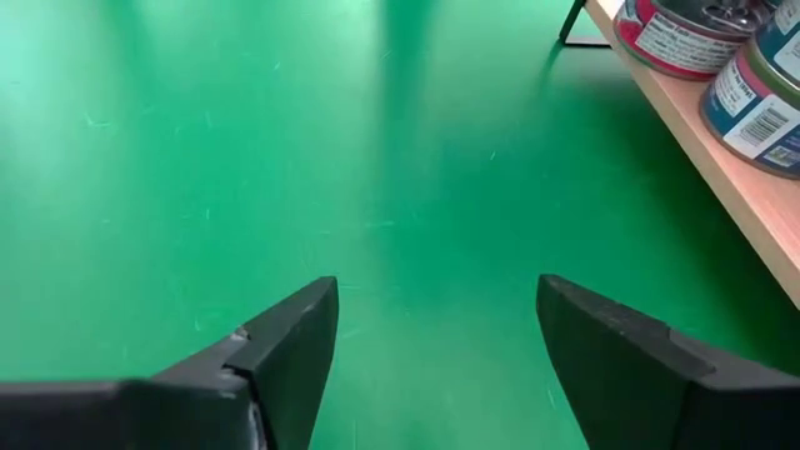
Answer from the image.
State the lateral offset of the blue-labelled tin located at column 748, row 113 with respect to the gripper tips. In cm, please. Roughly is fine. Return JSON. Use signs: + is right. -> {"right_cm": 18}
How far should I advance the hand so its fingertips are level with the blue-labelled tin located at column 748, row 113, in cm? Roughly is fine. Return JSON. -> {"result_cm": 13}
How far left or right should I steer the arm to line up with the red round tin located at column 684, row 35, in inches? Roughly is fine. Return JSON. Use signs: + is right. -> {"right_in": 7}
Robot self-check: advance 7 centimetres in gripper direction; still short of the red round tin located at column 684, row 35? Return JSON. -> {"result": true}
